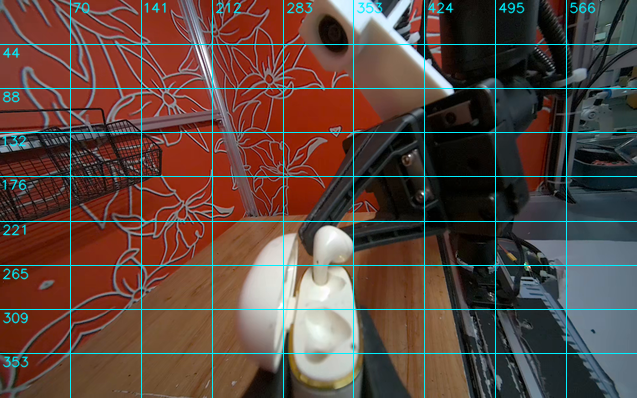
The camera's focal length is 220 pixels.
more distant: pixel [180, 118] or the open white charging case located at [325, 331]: pixel [180, 118]
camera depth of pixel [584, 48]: 47.3 centimetres
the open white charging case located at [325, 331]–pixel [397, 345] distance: 32.8 centimetres
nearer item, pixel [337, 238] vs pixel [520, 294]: pixel [337, 238]
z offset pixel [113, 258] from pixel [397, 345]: 21.4 centimetres
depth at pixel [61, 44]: 46.7 centimetres
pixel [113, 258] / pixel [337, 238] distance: 69.2 centimetres
